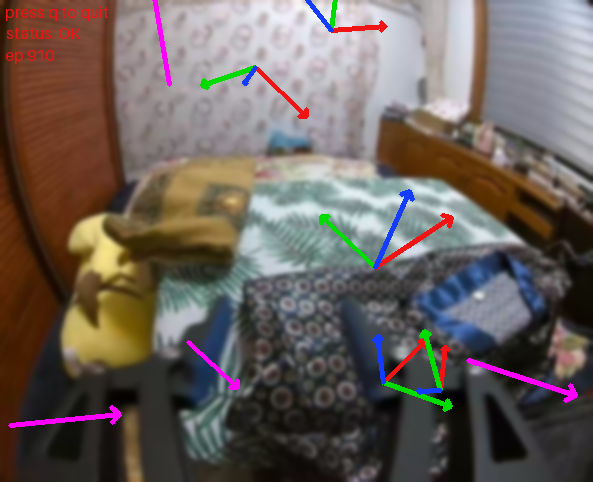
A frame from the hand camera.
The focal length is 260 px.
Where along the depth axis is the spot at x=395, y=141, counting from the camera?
83.6 in
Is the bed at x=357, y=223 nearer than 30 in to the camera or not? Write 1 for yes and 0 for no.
1
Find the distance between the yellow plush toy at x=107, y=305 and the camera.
12.6 in
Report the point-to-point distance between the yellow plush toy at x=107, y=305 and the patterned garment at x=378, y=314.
14.8 in
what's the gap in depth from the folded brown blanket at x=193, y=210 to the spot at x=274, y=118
67.3 in
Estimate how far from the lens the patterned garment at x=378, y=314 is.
10.2 in
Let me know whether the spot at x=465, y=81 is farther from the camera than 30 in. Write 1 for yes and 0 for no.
1
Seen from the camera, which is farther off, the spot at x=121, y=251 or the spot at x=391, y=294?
the spot at x=121, y=251
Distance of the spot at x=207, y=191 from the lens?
14.2 in
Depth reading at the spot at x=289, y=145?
80.6 in
